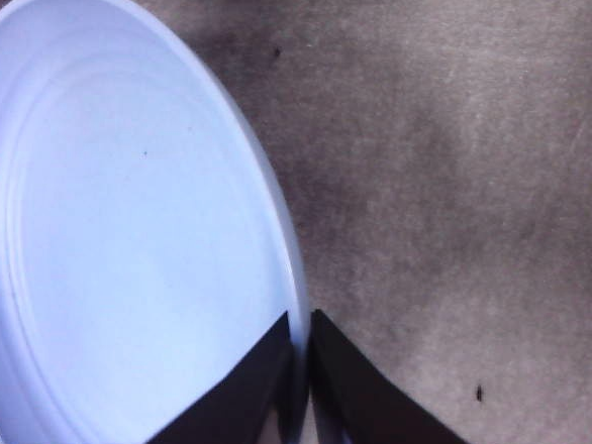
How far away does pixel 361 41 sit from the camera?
0.20m

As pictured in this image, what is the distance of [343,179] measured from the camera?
0.19 m

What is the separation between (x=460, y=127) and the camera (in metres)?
0.18

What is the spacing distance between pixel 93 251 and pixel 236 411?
13.7cm

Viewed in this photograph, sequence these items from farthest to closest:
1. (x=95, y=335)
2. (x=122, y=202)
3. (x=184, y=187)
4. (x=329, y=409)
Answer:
(x=95, y=335) > (x=122, y=202) > (x=184, y=187) > (x=329, y=409)

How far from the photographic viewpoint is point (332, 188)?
194mm

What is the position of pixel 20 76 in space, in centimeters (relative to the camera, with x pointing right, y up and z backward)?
(-10.4, 5.5, -17.3)

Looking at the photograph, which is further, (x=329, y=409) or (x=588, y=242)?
(x=588, y=242)

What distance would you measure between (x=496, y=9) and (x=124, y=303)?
0.18m

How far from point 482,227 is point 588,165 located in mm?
41

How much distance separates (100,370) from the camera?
7.75 inches

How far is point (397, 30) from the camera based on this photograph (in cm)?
19.0

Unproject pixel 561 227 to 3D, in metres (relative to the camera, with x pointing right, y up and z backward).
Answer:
(0.094, -0.002, -0.162)

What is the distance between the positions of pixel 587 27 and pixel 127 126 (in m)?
0.17

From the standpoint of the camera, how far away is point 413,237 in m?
0.18

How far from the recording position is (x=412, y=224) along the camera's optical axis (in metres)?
0.18

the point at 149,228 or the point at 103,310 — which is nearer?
the point at 149,228

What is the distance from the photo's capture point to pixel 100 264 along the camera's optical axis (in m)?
0.19

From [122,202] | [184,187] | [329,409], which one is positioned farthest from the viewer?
[122,202]

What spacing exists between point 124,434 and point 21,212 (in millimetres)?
108

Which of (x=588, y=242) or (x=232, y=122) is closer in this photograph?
(x=232, y=122)

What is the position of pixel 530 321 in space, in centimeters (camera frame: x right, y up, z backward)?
(8.3, -3.5, -16.3)

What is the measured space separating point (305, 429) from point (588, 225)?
133 mm
